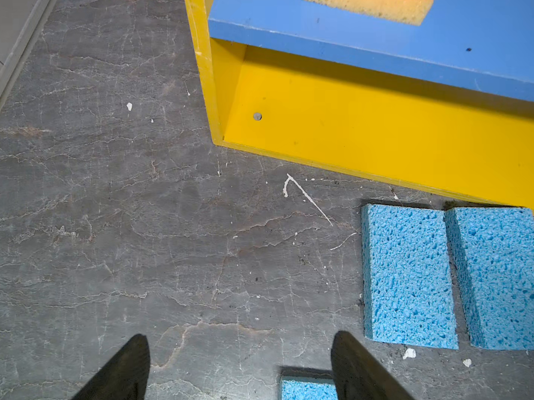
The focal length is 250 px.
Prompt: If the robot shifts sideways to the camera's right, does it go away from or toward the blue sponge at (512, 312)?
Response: toward

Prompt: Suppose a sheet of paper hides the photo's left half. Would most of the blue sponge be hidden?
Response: no

